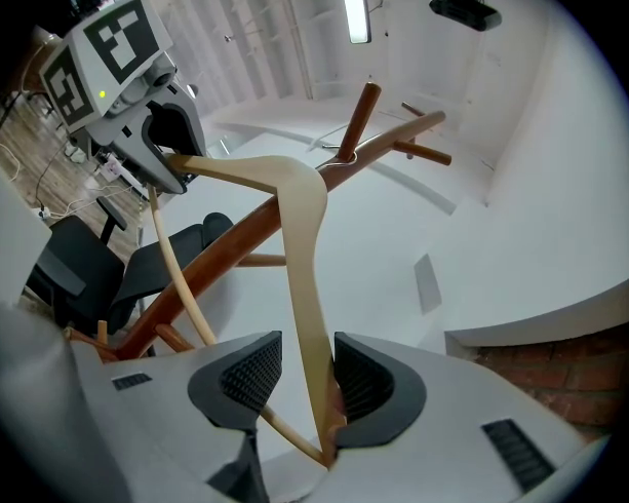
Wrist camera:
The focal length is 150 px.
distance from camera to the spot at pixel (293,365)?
49.3 centimetres

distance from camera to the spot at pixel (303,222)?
12.3 centimetres

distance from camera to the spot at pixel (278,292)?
67.7 centimetres

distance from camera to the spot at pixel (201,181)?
135.1 centimetres

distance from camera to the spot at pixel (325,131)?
128.1 centimetres

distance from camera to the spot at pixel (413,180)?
85.7 centimetres

